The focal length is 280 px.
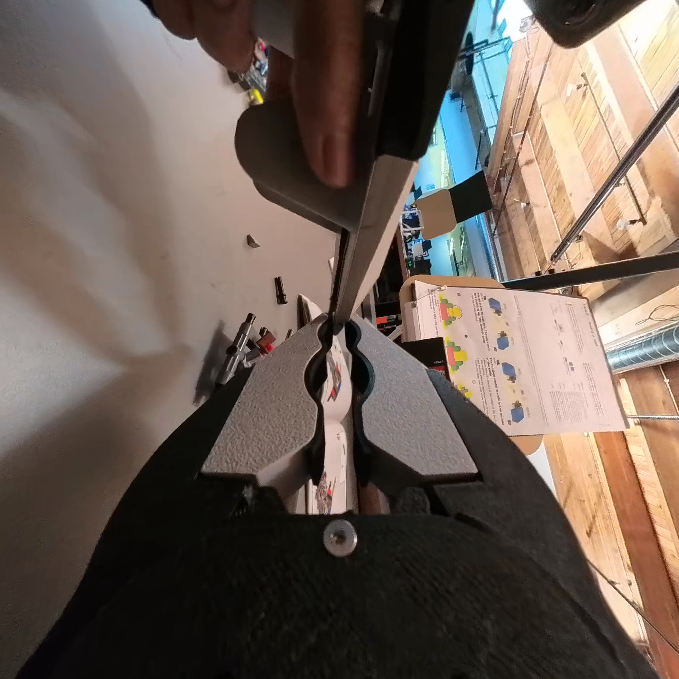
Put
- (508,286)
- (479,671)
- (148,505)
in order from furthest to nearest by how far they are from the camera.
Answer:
(508,286), (148,505), (479,671)

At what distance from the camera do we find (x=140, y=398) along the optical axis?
0.392 ft

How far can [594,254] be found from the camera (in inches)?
156.89

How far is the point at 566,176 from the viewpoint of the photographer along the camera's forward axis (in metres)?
4.33

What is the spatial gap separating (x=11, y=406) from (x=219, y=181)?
0.553 ft

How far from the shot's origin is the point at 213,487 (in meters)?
0.06

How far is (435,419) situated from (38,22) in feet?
0.64

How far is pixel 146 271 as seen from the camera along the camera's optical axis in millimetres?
131

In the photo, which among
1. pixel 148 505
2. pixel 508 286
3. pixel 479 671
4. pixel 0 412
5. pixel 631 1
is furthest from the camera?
pixel 508 286

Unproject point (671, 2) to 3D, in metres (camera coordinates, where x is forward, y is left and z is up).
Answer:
(2.664, -3.101, 3.154)

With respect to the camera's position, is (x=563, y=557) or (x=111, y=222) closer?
(x=563, y=557)

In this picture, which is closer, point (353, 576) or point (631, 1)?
point (353, 576)

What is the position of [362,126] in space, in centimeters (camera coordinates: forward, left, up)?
(8.9, -0.7, 6.7)

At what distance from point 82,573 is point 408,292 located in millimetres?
530

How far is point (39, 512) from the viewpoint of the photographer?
0.280ft

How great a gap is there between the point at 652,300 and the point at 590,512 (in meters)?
4.36

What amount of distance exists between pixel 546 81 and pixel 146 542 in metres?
7.06

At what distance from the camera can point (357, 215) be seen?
0.10m

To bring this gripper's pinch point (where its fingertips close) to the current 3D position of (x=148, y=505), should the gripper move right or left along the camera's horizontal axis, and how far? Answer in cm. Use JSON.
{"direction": "left", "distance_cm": 3.9}

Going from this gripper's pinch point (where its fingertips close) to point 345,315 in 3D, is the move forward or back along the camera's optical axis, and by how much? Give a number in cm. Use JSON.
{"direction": "back", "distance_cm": 3.0}

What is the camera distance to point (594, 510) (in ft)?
16.02

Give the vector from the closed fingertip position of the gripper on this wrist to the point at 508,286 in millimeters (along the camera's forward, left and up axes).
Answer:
(737, -527, 150)

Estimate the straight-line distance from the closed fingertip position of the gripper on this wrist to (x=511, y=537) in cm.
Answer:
11.6

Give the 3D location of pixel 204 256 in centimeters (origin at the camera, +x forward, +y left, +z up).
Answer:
(17.0, 8.0, 5.0)

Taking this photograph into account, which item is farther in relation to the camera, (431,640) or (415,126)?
(415,126)

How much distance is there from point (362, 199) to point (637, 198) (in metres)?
5.05

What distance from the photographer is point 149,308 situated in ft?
0.43
